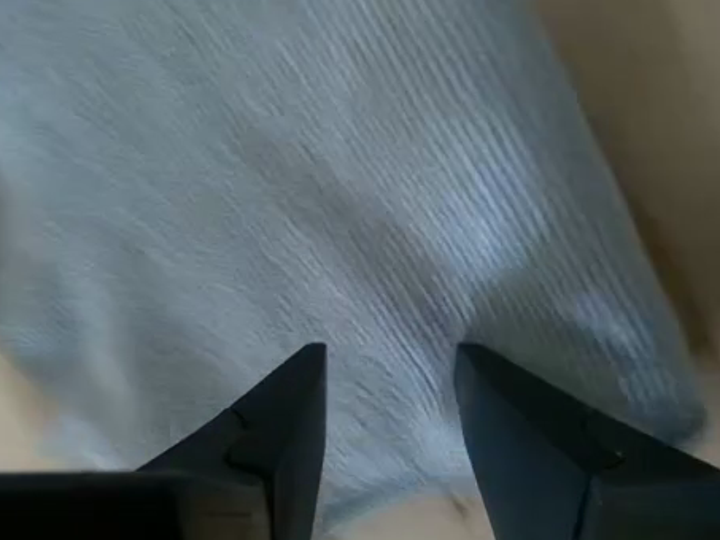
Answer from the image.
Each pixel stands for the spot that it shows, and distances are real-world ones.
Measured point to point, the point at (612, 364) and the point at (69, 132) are 5 inches apart.
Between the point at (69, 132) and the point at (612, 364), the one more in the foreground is the point at (612, 364).
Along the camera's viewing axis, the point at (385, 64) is 4 inches out.
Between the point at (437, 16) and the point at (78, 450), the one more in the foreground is the point at (437, 16).
